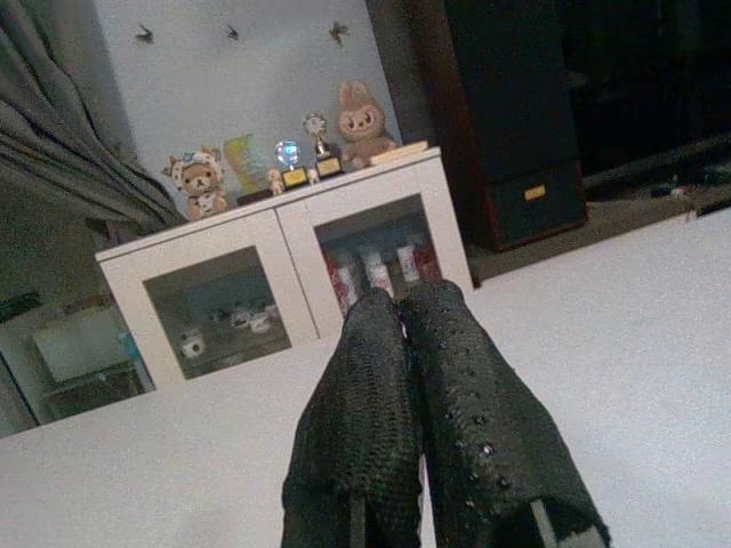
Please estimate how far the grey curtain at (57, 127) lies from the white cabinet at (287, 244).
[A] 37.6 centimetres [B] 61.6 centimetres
[B]
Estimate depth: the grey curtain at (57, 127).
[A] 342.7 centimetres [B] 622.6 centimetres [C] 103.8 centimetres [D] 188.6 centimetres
[C]
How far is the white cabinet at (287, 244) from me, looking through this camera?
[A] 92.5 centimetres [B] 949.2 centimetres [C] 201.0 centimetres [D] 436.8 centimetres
[A]
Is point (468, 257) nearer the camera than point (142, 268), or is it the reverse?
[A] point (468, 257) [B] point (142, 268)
[B]
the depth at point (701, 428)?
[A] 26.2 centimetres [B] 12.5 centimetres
[A]
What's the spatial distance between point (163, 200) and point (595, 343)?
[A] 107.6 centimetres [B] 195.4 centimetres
[A]
